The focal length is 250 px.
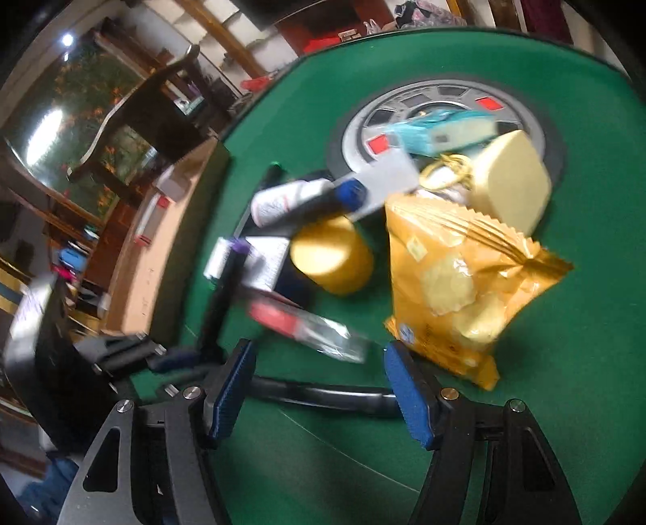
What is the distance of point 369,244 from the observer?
156mm

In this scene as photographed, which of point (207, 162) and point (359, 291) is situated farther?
point (207, 162)

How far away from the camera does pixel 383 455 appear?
102 mm

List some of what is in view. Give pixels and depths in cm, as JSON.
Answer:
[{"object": "tube", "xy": [307, 327], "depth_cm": 13.2}, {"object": "black marker", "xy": [323, 398], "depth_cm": 12.2}, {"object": "chair", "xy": [141, 117], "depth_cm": 35.7}]

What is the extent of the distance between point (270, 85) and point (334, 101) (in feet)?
1.087

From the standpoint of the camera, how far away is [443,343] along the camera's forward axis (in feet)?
0.305

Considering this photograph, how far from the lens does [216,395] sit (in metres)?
0.073

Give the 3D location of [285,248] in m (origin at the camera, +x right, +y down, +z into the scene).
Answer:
(-0.019, -0.018, 0.142)

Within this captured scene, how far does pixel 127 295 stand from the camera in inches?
13.30

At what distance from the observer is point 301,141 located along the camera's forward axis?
257 millimetres

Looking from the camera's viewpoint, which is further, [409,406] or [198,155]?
[198,155]

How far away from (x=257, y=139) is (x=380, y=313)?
0.326 m

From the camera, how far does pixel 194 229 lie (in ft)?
0.911

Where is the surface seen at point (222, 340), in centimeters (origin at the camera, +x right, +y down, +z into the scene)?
(-8.0, 5.1, 19.0)

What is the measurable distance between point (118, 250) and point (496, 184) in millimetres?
3086

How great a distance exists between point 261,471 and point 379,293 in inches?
5.62

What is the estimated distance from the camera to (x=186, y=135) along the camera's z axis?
48.3 cm

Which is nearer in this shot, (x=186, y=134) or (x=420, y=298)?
(x=420, y=298)
